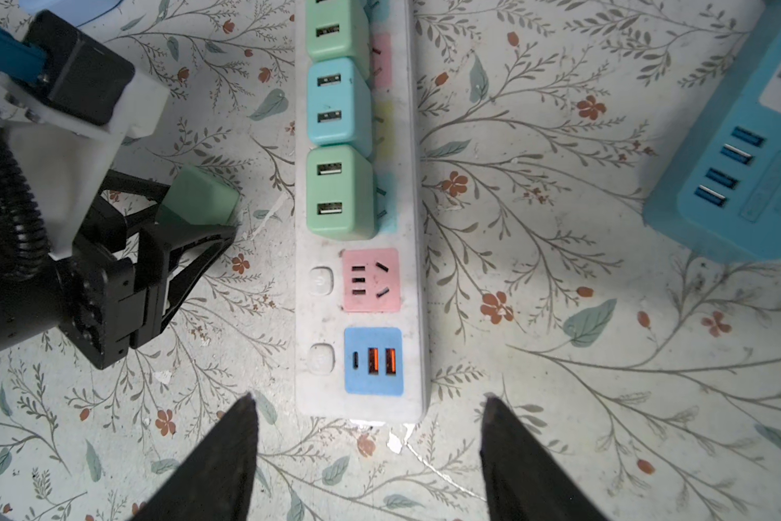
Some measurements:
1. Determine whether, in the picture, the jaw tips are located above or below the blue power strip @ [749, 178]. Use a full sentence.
The jaw tips appear below the blue power strip @ [749, 178] in the picture.
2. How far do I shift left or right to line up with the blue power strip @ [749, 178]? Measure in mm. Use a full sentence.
The lateral move that lines the hand up with the blue power strip @ [749, 178] is 180 millimetres right.
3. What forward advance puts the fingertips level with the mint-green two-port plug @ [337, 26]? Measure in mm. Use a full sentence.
The along-axis distance from the fingertips to the mint-green two-port plug @ [337, 26] works out to 137 millimetres.
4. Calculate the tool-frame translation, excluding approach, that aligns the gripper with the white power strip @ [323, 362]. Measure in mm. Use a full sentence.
It's 25 millimetres left and 75 millimetres down in the gripper's frame.
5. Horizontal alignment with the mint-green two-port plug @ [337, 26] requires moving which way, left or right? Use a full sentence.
To center on the mint-green two-port plug @ [337, 26], the arm must translate left.
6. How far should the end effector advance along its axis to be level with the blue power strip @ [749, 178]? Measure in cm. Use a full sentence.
The approach-axis offset between the TCP and the blue power strip @ [749, 178] is 9.0 centimetres.
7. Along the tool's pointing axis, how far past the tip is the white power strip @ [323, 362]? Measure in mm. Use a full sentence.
The approach-axis offset between the TCP and the white power strip @ [323, 362] is 85 millimetres.
